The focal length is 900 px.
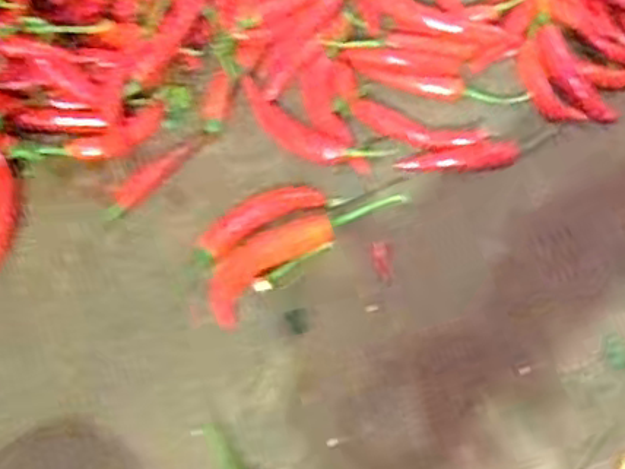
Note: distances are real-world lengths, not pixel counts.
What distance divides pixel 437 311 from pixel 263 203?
0.151 m

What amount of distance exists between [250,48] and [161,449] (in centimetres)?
35.0

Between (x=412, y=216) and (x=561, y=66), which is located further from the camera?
(x=561, y=66)

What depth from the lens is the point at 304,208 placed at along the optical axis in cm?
67.1

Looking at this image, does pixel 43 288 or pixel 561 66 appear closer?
pixel 43 288

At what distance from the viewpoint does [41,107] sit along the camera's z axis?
72.1 centimetres

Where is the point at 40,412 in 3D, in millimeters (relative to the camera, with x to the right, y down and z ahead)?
(-179, 117, 597)

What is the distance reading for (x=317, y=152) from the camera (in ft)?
2.301

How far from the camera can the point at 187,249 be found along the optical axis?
25.87 inches

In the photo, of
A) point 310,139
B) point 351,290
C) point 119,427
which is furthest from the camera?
point 310,139

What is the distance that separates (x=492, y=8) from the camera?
2.580 feet

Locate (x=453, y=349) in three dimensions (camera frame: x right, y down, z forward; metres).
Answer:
(0.097, 0.079, 0.619)

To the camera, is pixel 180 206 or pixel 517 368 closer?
pixel 517 368

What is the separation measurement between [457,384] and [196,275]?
198 mm

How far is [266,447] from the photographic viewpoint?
56.0cm

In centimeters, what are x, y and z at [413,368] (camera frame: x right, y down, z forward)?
(6.9, 9.1, 60.9)

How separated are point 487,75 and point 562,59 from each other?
65 mm

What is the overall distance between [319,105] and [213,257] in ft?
0.535

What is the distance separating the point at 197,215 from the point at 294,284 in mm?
95

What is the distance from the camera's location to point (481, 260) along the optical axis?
662mm

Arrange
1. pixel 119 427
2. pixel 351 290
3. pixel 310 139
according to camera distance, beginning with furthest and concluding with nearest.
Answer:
1. pixel 310 139
2. pixel 351 290
3. pixel 119 427

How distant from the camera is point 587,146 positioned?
72.6cm

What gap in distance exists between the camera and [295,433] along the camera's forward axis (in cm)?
57.0
